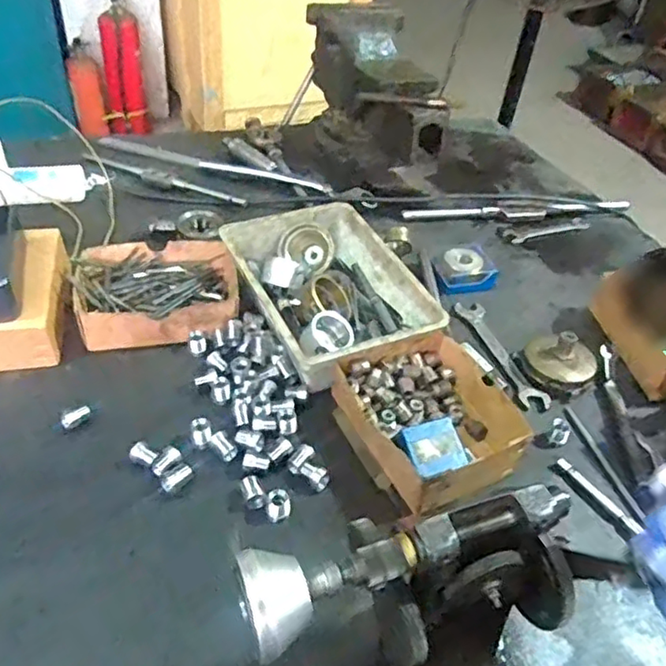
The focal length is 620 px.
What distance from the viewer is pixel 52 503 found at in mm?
527

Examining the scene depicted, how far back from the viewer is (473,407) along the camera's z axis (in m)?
0.629

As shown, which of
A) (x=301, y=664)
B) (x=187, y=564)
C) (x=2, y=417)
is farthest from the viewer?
(x=2, y=417)

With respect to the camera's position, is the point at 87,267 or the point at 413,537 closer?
the point at 413,537

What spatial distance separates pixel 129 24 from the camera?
208.8cm

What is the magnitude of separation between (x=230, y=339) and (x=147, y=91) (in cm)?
185.0

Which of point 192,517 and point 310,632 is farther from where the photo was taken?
point 192,517

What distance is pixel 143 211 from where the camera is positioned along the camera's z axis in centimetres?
86.8

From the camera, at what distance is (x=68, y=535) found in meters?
0.510

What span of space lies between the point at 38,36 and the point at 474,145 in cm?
159.2

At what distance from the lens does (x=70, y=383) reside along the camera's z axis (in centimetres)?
62.6

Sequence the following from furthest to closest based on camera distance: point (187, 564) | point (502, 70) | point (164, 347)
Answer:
point (502, 70), point (164, 347), point (187, 564)

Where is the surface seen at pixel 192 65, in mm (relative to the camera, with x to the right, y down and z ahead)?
(-484, -926, 2140)

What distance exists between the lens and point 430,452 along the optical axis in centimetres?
56.3

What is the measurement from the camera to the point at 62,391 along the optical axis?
61.6 cm

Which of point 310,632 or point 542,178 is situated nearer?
point 310,632

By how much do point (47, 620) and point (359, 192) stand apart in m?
0.672

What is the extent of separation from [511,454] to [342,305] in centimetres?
25.7

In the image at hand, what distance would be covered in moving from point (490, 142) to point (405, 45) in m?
1.457

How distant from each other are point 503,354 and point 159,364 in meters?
0.382

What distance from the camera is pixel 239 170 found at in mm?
967

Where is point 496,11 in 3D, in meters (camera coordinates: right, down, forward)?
(0.385, -0.757, 1.457)

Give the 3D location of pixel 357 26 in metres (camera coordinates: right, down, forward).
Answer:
(0.040, -0.494, 0.998)
